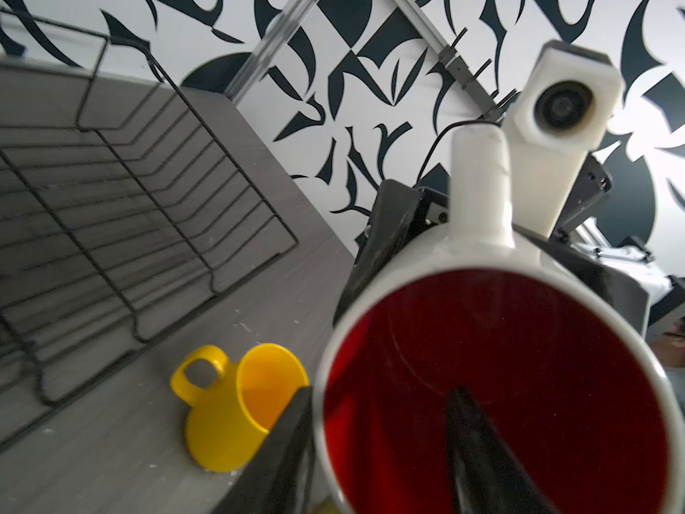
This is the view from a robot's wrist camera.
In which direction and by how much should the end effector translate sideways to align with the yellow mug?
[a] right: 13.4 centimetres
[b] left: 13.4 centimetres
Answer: b
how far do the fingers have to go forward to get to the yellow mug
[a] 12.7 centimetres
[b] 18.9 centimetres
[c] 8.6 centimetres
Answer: a
